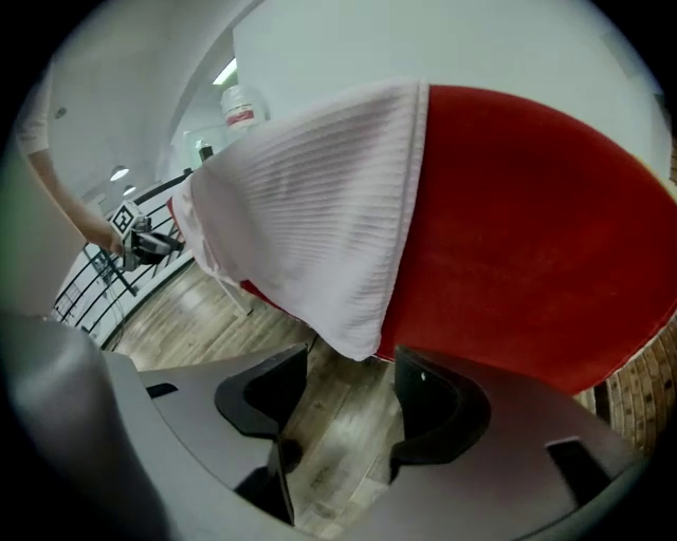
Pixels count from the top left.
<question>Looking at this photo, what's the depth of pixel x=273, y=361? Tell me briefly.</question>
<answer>It's roughly 6.5 cm from the lens.</answer>
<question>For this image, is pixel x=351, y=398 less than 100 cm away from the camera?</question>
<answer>Yes.</answer>
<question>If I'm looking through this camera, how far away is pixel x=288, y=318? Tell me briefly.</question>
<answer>I'd estimate 89.4 cm.</answer>
